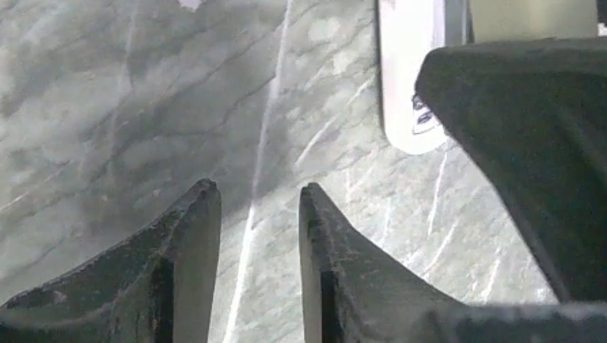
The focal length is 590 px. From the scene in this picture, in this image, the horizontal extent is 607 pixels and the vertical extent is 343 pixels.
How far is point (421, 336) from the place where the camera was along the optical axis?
0.134 feet

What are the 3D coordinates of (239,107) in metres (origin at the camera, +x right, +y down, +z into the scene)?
(-0.016, -0.016, 0.149)

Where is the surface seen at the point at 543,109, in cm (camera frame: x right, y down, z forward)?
(4.1, -1.1, 10.2)

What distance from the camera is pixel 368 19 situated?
0.534 feet

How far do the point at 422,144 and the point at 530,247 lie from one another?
0.09 metres

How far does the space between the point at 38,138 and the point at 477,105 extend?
9.1 centimetres

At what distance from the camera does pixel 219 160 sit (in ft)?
0.50

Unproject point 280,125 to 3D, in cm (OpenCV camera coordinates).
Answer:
(-0.6, -1.3, 15.8)

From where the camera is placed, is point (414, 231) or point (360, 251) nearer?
point (360, 251)

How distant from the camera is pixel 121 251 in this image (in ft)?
0.32

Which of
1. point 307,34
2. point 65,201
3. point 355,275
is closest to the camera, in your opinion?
point 355,275

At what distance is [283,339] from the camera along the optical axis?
191 millimetres

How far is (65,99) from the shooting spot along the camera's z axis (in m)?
0.12

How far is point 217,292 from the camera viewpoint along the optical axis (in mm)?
167

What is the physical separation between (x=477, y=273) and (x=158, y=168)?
15.2 centimetres

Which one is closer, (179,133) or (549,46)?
(549,46)

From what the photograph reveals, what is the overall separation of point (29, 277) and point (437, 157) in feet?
0.43

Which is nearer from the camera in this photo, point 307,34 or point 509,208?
point 509,208

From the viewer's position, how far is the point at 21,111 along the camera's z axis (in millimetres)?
118

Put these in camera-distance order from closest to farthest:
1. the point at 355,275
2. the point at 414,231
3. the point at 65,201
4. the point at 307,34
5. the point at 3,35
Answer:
1. the point at 355,275
2. the point at 3,35
3. the point at 65,201
4. the point at 307,34
5. the point at 414,231

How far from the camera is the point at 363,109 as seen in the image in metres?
0.17

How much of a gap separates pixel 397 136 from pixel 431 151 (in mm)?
21

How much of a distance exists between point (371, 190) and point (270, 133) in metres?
0.05
